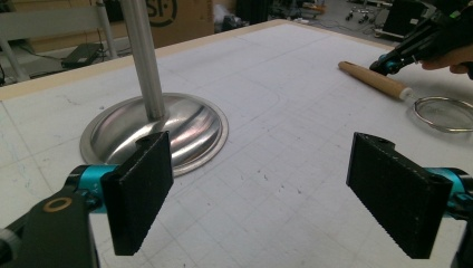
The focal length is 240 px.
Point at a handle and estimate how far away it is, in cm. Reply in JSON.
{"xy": [388, 86], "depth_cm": 36.0}
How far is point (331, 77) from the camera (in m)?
0.419
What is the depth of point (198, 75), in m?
0.393
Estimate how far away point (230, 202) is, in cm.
19.6
